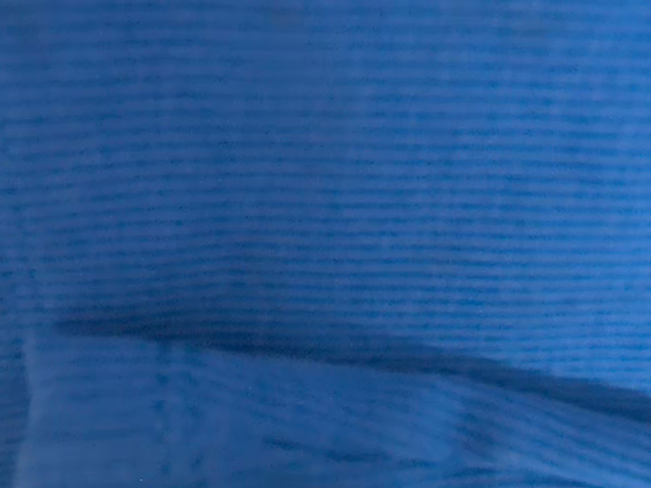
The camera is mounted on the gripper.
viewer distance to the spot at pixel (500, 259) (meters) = 0.08
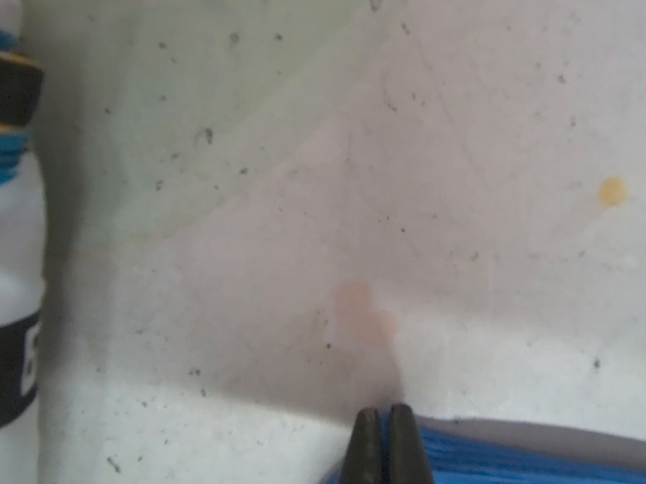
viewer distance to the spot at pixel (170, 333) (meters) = 0.10
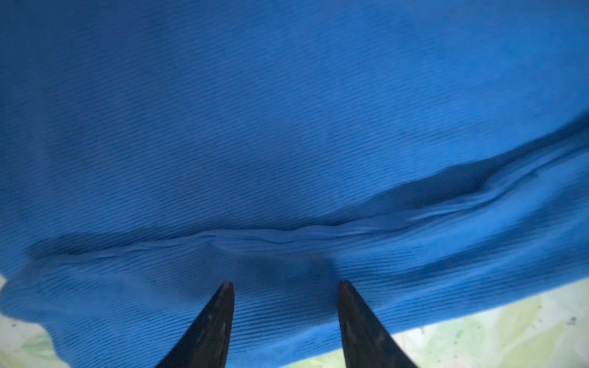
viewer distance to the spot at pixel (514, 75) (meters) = 0.08
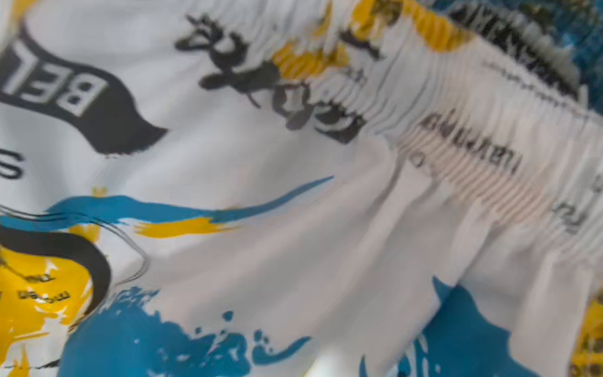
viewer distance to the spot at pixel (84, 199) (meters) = 0.12
